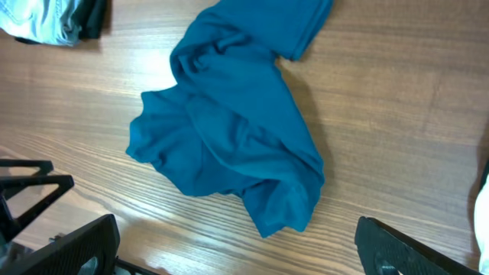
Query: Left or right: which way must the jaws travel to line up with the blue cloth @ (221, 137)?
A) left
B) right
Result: A)
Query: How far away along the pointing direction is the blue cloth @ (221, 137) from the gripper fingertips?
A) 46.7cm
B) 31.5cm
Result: B)
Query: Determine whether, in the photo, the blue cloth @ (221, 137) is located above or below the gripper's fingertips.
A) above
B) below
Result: A)
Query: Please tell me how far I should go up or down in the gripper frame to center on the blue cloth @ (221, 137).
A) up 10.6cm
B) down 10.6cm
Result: B)
